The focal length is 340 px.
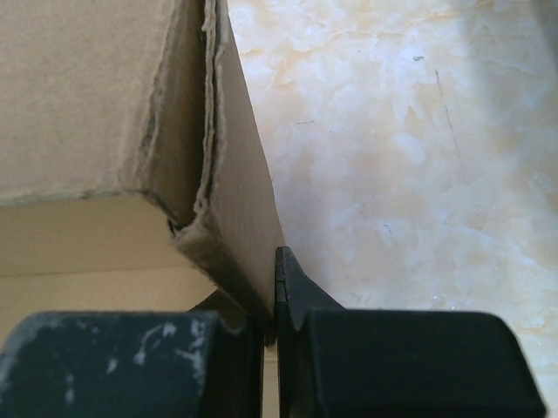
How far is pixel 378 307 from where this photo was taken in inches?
7.97

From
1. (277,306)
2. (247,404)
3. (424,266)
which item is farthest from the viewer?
(424,266)

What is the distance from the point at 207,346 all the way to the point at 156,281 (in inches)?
8.09

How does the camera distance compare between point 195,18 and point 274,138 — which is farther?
point 274,138

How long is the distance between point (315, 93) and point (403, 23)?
8.5 cm

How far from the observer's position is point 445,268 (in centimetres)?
20.1

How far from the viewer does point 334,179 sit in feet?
0.753

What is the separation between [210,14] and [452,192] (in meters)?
0.187

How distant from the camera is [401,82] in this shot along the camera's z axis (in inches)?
9.42

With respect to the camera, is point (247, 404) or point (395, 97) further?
point (395, 97)

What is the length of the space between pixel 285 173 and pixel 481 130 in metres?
0.131

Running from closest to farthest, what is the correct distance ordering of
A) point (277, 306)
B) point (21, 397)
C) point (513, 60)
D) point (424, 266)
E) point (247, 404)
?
point (21, 397)
point (247, 404)
point (277, 306)
point (424, 266)
point (513, 60)

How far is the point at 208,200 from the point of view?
0.058m

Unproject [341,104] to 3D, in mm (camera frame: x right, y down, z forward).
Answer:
(44, -76, 243)

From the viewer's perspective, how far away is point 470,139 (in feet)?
0.720

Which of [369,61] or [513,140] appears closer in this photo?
[513,140]

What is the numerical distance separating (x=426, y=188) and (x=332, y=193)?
5.9 cm

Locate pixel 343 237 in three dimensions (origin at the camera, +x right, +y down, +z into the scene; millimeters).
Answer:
(41, 16, 218)

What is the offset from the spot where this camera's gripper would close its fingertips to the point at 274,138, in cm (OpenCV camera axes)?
(0.0, -7.3, 9.7)

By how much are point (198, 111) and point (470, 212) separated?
0.194 metres

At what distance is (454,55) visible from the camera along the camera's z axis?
0.237 metres

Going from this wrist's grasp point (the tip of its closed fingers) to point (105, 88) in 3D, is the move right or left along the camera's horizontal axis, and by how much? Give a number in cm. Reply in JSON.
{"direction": "left", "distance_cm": 2.6}

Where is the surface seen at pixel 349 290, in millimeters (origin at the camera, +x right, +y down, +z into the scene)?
(43, 48, 208)

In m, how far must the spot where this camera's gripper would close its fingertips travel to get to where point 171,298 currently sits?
0.102

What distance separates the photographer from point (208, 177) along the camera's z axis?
0.062 metres

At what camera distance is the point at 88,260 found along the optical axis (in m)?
0.211

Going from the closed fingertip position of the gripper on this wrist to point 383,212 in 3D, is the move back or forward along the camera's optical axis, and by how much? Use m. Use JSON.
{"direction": "forward", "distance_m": 0.068}
